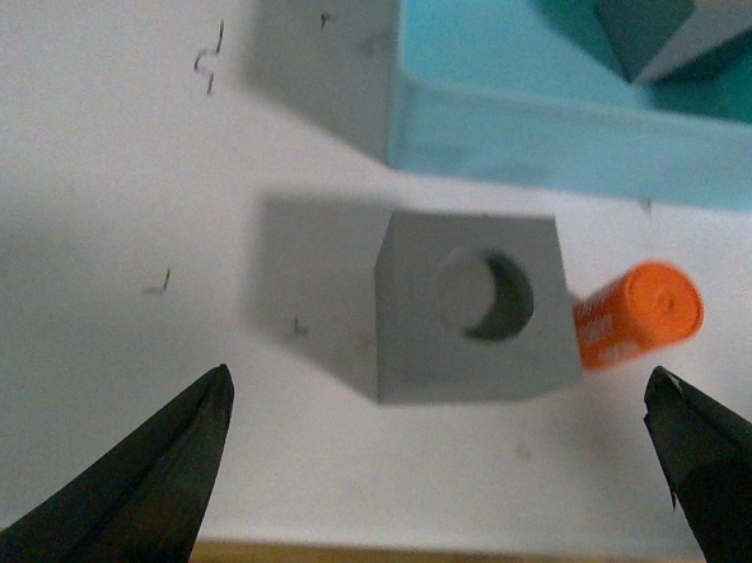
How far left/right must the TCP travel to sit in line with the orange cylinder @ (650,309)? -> Right 128 millimetres.
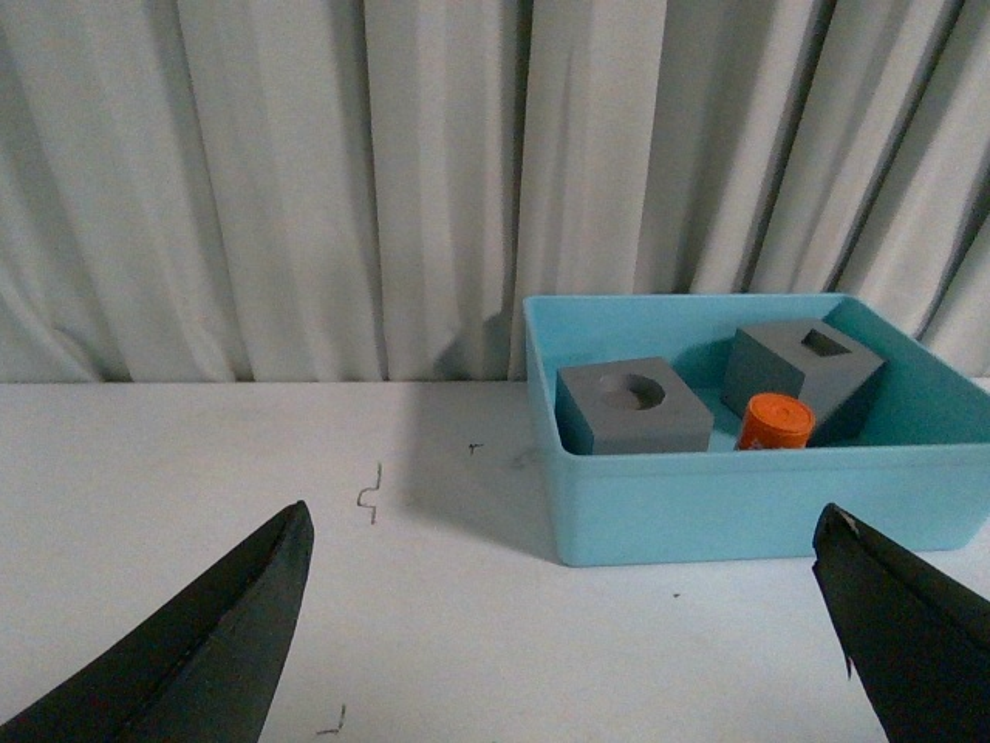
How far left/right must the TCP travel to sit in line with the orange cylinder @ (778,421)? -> Right 199 millimetres.
